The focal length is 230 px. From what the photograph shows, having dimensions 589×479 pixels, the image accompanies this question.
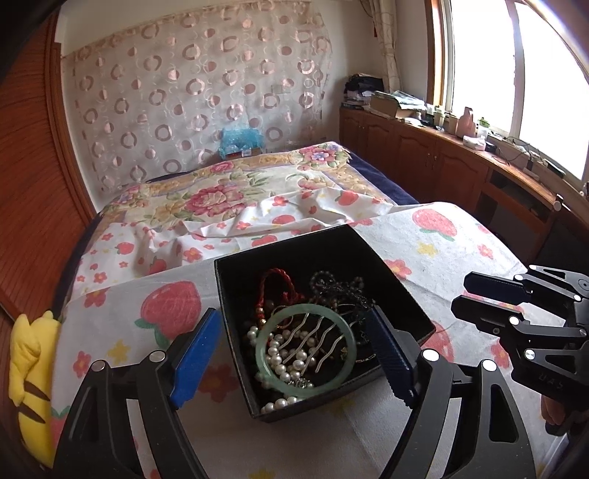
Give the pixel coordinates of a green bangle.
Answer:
[268, 363]

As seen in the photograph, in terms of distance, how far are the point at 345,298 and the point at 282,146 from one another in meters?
1.990

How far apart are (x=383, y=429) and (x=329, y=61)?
90.97 inches

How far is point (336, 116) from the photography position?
1.901 meters

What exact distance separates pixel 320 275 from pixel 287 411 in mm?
140

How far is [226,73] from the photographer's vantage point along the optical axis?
134.9 centimetres

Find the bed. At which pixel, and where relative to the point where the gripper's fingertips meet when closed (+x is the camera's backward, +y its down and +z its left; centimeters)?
(228,192), offset (-86.0, -30.4, 30.4)

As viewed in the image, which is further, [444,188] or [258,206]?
[444,188]

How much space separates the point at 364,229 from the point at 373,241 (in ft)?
0.081

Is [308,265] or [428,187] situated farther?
[428,187]

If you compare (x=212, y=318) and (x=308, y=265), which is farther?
(x=308, y=265)

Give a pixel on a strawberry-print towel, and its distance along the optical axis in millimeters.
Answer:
(434, 243), 272 millimeters

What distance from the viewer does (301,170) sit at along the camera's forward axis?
44.85 inches

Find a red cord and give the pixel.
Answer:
(279, 280)

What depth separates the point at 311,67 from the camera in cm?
148.8

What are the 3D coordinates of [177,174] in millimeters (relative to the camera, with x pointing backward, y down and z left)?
(-1190, -465, 710)

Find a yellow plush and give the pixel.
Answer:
(29, 371)

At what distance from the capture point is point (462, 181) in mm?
1001

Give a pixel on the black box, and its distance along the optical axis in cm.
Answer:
(397, 306), 16.0 cm

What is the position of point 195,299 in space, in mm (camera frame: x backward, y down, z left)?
(-220, 51, 105)

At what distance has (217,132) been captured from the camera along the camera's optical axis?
166.3cm

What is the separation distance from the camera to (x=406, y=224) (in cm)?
30.4

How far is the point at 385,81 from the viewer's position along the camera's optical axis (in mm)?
1483
